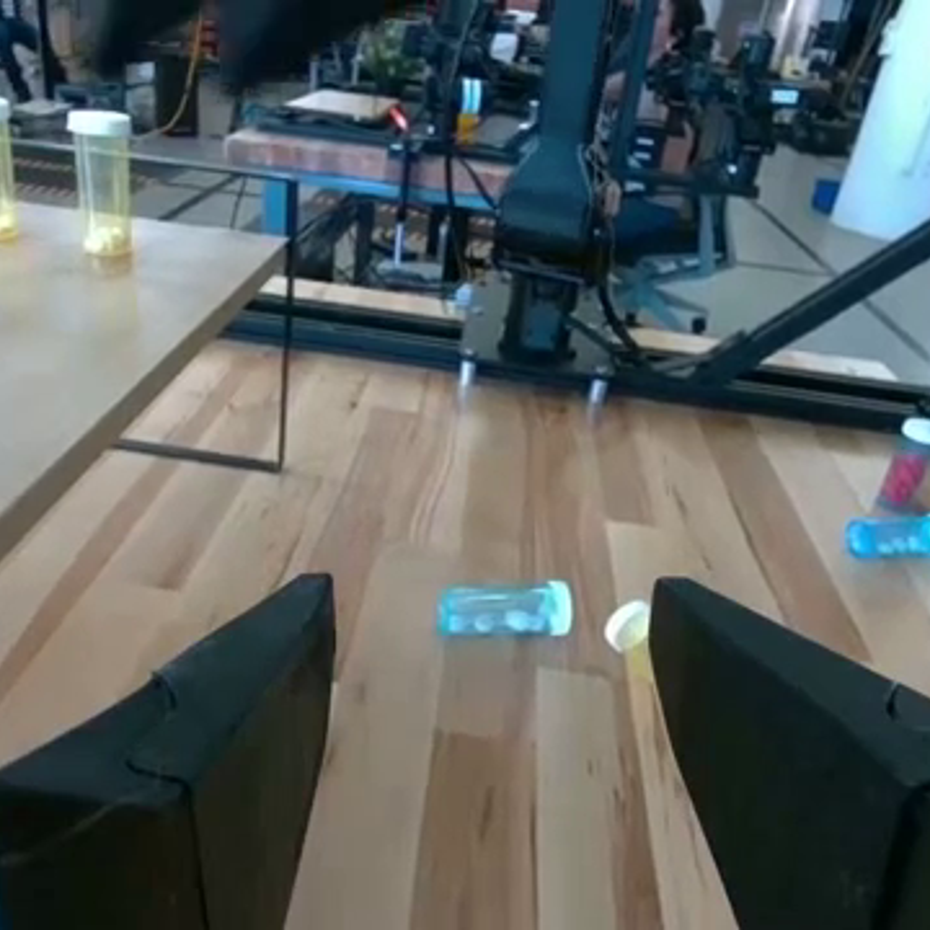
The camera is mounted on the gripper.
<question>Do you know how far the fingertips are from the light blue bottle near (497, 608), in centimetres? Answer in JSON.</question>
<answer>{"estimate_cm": 30.9}</answer>
